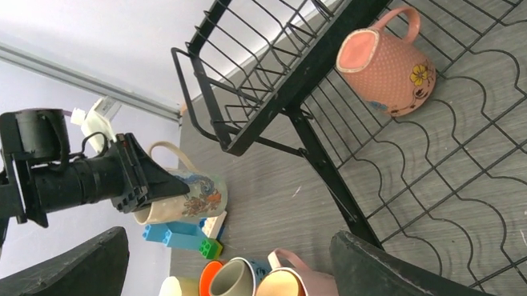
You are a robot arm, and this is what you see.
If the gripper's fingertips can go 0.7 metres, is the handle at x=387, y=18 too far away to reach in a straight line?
No
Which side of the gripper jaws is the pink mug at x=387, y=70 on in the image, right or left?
Right
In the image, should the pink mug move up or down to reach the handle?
Up
